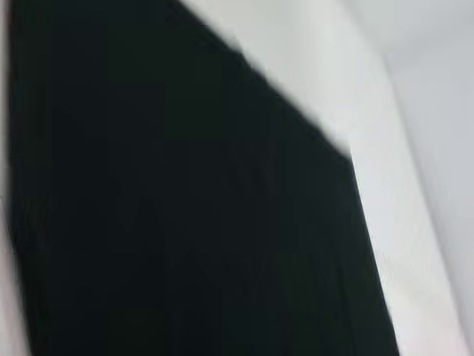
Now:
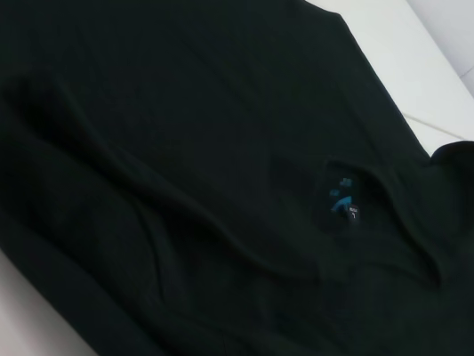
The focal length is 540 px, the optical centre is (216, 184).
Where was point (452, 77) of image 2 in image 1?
[421, 207]
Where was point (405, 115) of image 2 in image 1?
[371, 233]
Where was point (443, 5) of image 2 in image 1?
[432, 140]
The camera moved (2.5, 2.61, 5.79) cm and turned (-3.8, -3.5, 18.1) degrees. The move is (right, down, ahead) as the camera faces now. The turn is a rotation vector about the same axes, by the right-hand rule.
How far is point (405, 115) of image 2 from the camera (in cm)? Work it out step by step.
In image 1: (371, 233)
Lens distortion: small
Without the rotation = (371, 233) rotated by (3.8, 3.5, -18.1) degrees = (409, 142)
Disparity in y = 142 - 115 = 27 px
Pixels from centre = 142 - 184 = -42 px
Depth = (focal length × move down - pixels from centre × move ahead) / disparity = (540 × 2.61 - (-42) × 5.79) / 27 = (1409.4 - (-243.18)) / 27 = 1652.58 / 27 = 61.2 cm
